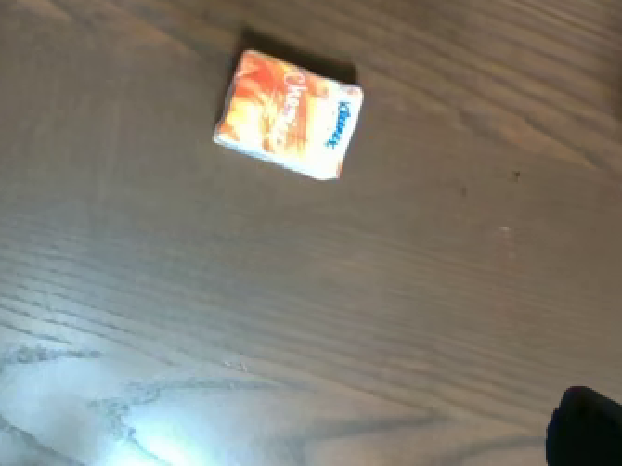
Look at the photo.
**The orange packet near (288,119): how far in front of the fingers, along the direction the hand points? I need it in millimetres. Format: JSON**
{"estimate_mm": 250}

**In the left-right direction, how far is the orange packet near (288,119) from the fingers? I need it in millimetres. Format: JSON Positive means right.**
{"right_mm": 16}

